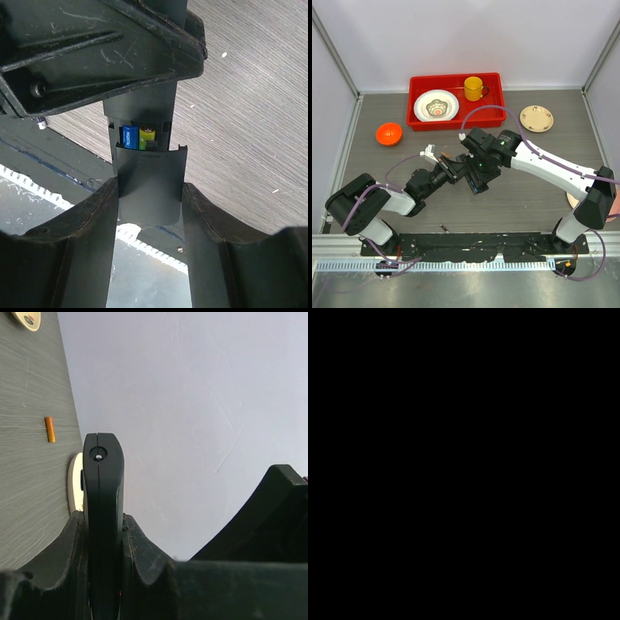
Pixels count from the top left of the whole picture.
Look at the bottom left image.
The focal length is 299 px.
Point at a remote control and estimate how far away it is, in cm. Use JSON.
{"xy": [104, 494], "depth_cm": 8.9}
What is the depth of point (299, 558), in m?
0.157
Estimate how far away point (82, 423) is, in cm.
73.9
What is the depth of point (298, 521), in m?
0.159
